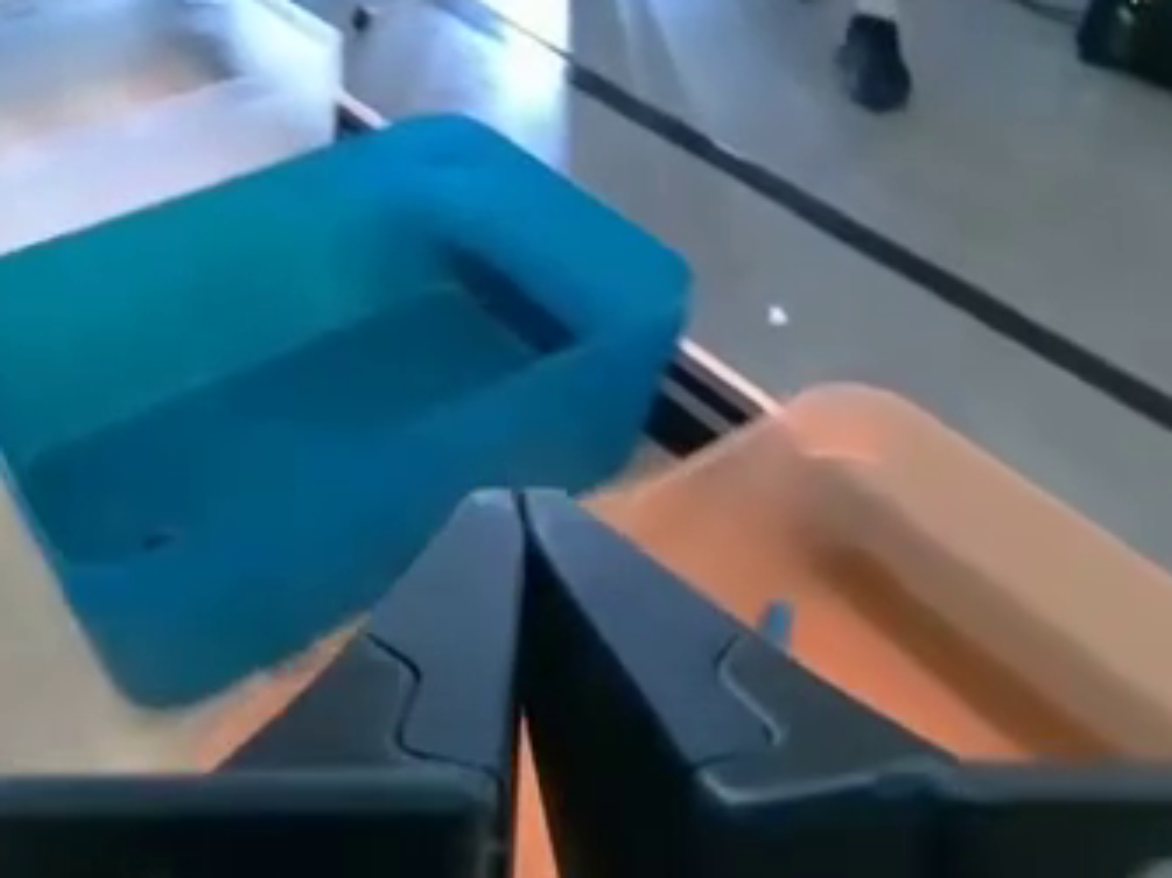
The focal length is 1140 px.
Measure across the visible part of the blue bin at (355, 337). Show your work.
True span ≈ 19.2 cm
Edge pixels: (24, 515), (601, 207)
Span in pixels = √((601 − 24)² + (515 − 207)²) = 654 px
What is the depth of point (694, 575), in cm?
27.3
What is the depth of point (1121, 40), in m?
2.420
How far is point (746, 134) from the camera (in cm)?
220.9
